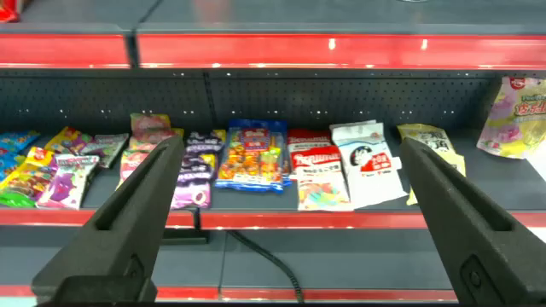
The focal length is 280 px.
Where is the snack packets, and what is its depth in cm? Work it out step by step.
Position in the image: (255, 158)
Opposite edges: (224, 154), (287, 156)
Apparent size = sqrt((287 - 224)**2 + (156 - 154)**2) = 63 px
True size ~ 16.1 cm
Distance = focal length * true size / apparent size = 280 * 16.1 / 63 = 71.6 cm
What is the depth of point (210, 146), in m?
0.749
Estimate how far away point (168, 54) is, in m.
0.348
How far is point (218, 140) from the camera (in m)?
0.764
